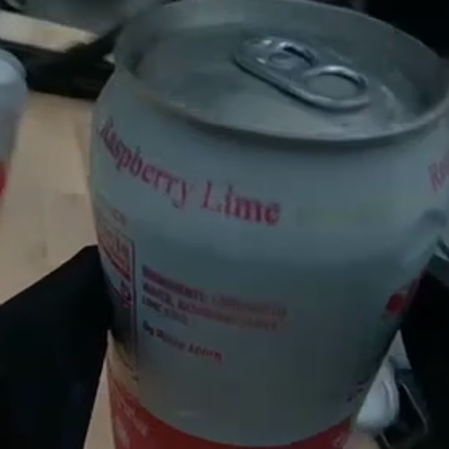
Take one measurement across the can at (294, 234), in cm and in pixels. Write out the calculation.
True span ≈ 5.3 cm
Opposite edges: (98, 234), (438, 234)
Span in pixels = 438 - 98 = 340 px
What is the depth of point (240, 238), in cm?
7.1
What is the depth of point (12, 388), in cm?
6.0
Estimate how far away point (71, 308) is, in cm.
7.8
